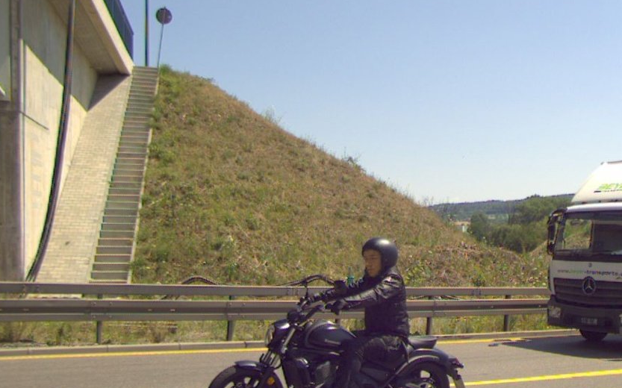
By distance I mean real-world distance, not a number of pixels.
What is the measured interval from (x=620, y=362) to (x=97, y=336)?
7869 mm

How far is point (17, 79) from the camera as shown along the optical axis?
16.5m

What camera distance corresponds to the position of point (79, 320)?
13.1m

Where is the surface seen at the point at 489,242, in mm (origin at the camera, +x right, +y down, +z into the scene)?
(5555, 1427, 22332)

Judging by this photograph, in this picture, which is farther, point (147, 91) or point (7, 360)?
point (147, 91)

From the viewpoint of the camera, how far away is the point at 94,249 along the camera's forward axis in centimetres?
1795

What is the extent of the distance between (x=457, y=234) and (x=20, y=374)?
1736 cm

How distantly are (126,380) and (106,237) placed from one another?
10.7m

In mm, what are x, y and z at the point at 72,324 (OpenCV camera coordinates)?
(-3940, 2145, 12855)

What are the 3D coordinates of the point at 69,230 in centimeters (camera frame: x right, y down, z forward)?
(-568, 89, 1850)

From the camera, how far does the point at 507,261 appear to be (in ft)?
70.2

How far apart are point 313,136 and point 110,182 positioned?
8.66m

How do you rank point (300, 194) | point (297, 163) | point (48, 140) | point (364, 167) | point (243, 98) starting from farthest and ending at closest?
1. point (243, 98)
2. point (364, 167)
3. point (297, 163)
4. point (300, 194)
5. point (48, 140)

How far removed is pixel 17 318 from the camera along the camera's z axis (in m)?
11.3

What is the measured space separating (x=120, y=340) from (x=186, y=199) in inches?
366

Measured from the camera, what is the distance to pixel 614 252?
40.1ft

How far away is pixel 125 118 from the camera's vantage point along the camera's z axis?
2389cm

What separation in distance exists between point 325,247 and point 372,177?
5.60 meters

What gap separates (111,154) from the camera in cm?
2192

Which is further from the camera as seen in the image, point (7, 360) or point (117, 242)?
point (117, 242)

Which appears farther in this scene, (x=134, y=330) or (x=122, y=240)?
(x=122, y=240)

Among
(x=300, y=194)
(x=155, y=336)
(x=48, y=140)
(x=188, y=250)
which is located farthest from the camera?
(x=300, y=194)

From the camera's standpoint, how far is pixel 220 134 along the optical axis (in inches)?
940
